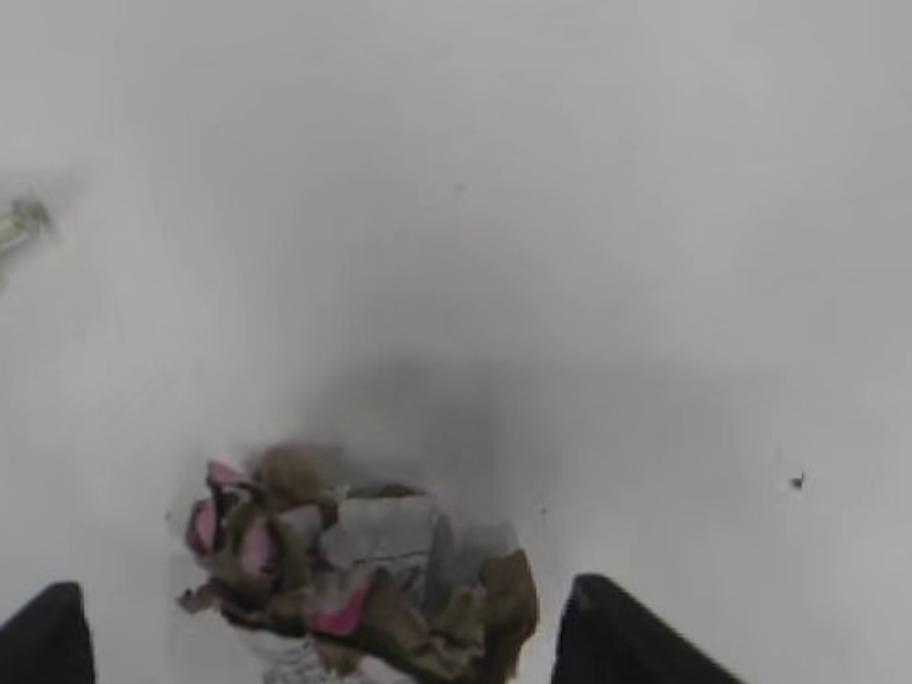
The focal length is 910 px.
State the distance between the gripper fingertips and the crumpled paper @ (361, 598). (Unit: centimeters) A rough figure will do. 1
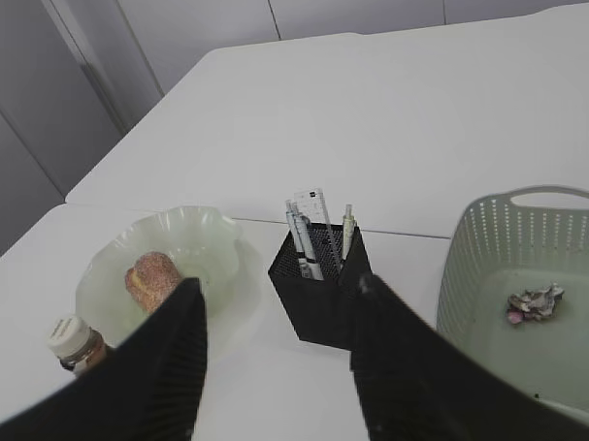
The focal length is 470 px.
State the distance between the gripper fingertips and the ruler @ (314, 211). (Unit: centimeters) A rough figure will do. 36
